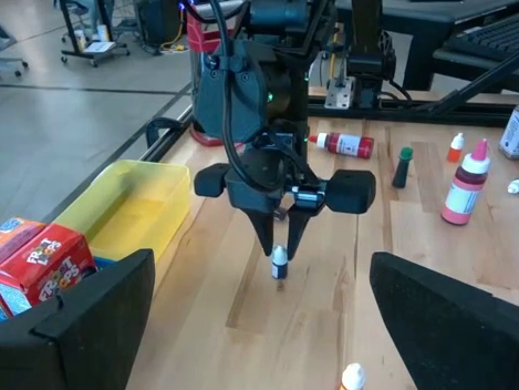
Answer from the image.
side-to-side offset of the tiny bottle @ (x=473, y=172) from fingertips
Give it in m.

right by 0.254 meters

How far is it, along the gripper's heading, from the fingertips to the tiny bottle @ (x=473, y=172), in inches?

around 11.1 inches

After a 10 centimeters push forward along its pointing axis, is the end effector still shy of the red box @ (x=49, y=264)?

yes

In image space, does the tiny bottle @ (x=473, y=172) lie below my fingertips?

no

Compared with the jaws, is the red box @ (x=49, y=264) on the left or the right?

left

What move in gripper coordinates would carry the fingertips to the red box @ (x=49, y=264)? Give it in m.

left by 0.166 meters / down by 0.097 meters / forward by 0.171 meters

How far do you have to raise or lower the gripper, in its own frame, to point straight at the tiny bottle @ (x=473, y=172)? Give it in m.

down by 0.044 meters

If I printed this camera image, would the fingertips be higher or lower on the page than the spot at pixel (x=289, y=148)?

lower

